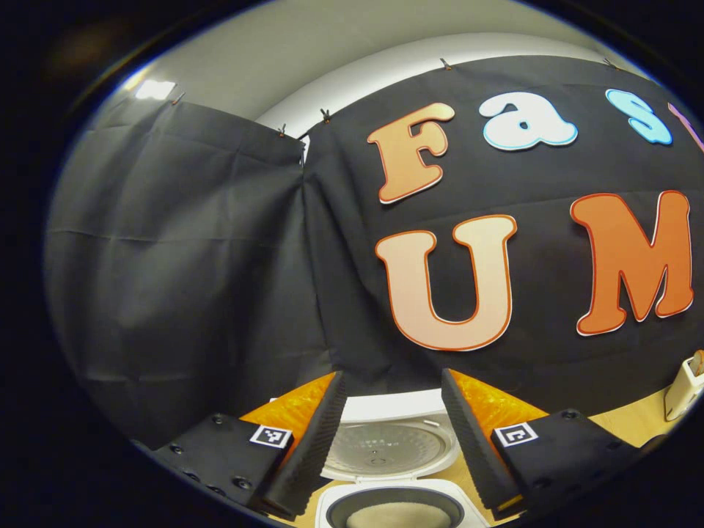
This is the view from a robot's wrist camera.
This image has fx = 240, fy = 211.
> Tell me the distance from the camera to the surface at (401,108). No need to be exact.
68 cm
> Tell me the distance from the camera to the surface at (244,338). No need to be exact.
58 cm
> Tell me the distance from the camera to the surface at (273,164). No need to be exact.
91 cm
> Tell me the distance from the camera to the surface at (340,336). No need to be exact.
74 cm
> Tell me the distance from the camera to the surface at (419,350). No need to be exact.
57 cm
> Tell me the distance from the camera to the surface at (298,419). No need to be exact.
9 cm
